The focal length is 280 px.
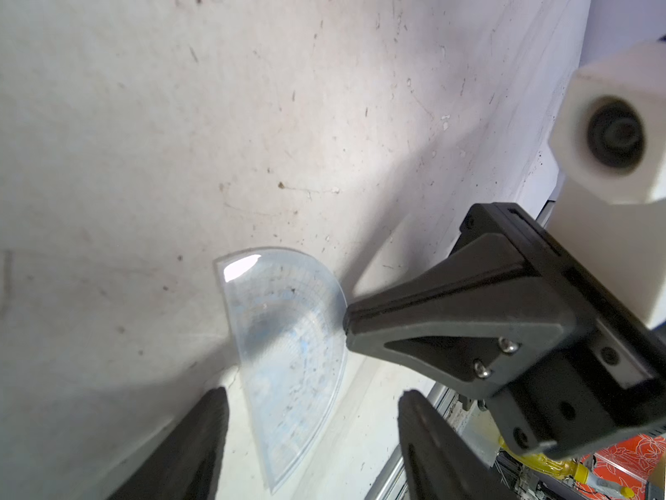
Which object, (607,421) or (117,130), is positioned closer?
(117,130)

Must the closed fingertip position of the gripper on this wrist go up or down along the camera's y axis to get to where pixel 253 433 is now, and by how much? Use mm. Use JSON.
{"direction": "down", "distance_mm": 20}

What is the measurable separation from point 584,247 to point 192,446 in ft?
0.522

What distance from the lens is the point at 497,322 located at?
11.1 centimetres

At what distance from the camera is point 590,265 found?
0.411 feet

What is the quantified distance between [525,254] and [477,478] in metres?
0.095

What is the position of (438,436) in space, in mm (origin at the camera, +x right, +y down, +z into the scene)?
(27, 45, 74)

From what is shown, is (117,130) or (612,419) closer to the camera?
(117,130)

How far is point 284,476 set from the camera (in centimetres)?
13.2

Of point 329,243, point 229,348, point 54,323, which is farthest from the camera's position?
point 329,243

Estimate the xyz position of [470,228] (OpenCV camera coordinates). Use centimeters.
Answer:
(7.5, -1.1, 16.0)

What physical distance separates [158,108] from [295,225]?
0.053m

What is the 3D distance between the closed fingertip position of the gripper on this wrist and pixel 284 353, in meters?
0.026

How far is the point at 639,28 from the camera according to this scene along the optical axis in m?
0.395

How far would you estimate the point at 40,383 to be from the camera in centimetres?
6.0

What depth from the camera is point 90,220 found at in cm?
6.0

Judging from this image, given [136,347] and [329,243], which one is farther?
[329,243]

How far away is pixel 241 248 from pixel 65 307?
0.044m

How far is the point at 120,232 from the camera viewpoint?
6.4 cm

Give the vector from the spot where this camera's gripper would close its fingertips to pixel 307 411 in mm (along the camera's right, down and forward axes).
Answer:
(-7, 22, 39)

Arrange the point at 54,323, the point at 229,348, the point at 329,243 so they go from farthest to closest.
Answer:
the point at 329,243, the point at 229,348, the point at 54,323

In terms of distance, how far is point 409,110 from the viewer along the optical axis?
140 mm

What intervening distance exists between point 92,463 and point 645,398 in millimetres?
173

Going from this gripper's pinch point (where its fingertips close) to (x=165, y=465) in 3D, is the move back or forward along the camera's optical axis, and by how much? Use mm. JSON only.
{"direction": "back", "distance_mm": 34}

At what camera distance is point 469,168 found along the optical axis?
0.211m

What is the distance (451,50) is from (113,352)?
19.6cm

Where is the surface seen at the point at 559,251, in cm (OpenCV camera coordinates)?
(10.3, 0.0, 13.5)
